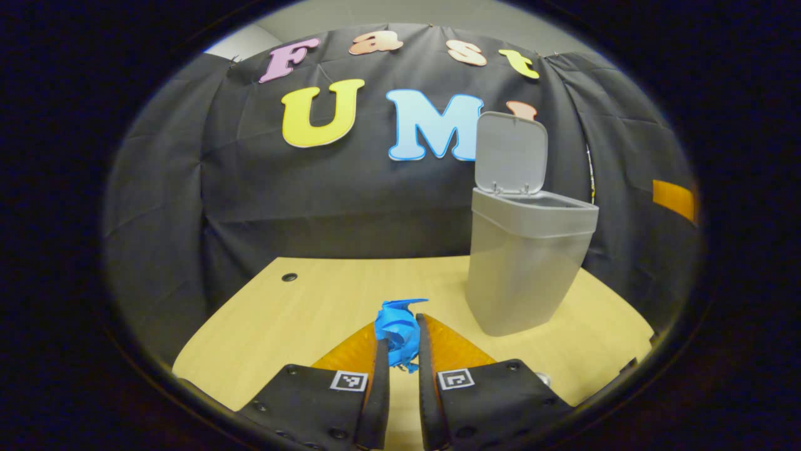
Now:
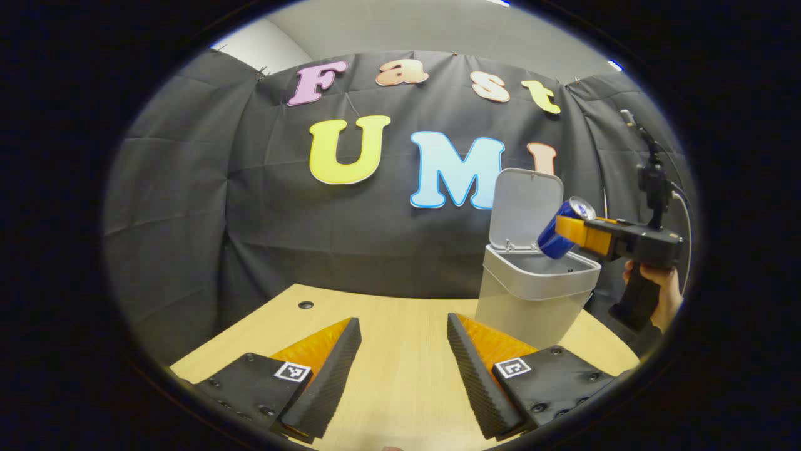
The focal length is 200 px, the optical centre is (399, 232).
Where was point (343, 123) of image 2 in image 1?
[316, 89]
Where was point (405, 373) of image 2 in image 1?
hidden
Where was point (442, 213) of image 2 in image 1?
[423, 165]
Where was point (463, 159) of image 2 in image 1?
[441, 113]
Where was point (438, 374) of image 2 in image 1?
hidden
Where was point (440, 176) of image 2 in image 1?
[419, 129]
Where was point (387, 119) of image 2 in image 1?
[360, 82]
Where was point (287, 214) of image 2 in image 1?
[263, 184]
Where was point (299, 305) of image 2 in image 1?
[283, 279]
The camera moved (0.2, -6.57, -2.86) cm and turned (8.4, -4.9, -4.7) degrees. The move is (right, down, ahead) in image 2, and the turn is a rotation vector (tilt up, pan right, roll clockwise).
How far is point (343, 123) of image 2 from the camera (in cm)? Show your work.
Same point in image 1: (316, 89)
Lens distortion: too large to triangulate
Estimated depth ≈ 63.5 cm
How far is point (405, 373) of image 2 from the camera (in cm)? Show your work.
Same point in image 1: hidden, so can't triangulate
Estimated depth ≈ 33.5 cm
